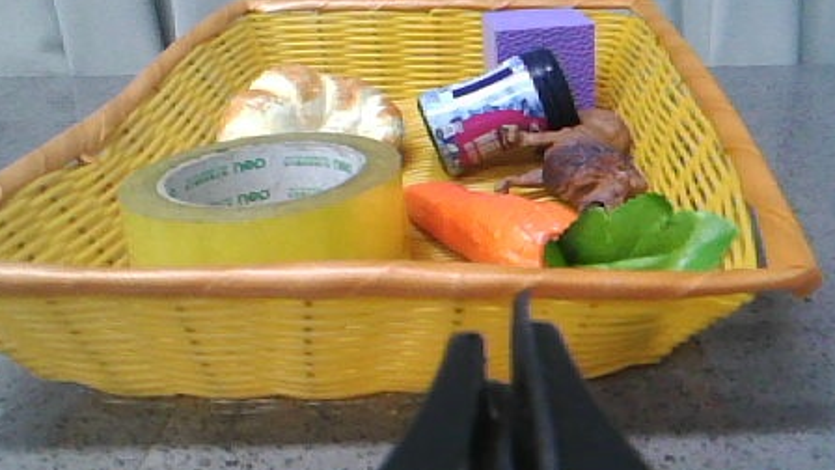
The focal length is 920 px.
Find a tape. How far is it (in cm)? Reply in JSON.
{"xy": [304, 207], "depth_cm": 33.0}
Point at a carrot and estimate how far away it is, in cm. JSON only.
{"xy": [487, 226], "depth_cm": 36.3}
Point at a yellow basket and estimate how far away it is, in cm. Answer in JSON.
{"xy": [301, 332], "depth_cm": 28.9}
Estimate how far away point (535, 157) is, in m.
0.49
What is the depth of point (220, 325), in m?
0.29
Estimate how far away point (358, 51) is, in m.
0.62
